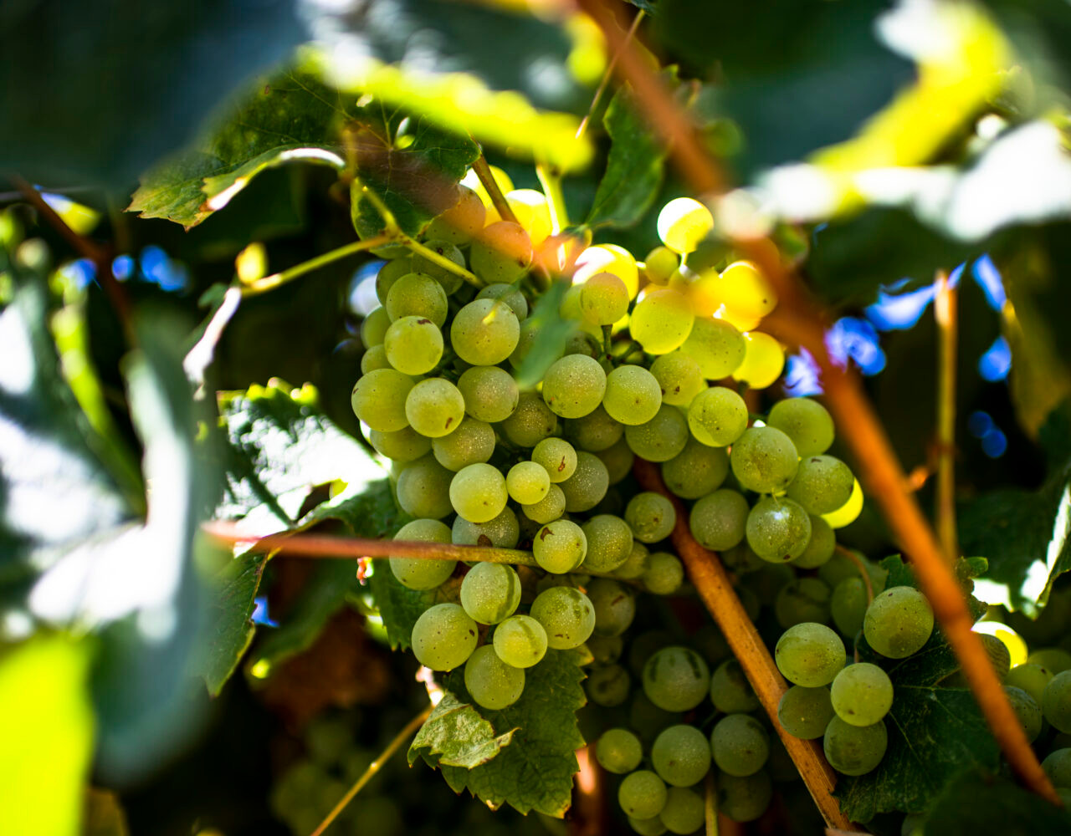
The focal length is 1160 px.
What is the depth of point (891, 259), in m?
0.177
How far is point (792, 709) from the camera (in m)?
0.223
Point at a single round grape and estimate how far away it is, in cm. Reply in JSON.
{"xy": [899, 622], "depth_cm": 21.5}
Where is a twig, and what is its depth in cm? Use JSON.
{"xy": [746, 648], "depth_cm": 23.6}
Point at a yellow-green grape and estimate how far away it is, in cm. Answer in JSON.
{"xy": [422, 565], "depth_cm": 23.2}
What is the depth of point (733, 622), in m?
0.239
